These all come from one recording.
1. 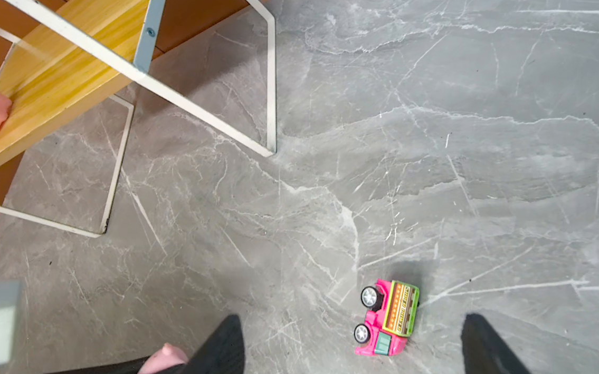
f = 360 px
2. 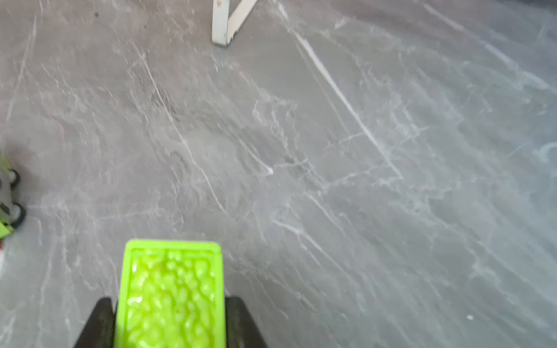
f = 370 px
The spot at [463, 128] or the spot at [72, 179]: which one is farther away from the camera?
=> spot at [463, 128]
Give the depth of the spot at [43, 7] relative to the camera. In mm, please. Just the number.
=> 264
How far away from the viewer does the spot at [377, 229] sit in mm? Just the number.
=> 211
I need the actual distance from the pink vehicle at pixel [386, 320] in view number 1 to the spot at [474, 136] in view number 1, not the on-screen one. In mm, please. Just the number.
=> 145
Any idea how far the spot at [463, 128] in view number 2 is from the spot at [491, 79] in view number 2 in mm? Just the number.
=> 55
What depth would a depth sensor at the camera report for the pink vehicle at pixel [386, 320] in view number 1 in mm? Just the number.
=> 244
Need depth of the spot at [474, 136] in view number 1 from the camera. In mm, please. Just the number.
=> 266
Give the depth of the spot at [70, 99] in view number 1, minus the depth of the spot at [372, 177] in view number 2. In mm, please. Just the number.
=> 85
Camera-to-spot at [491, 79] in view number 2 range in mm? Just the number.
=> 292
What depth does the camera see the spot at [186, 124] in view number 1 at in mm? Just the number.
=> 510
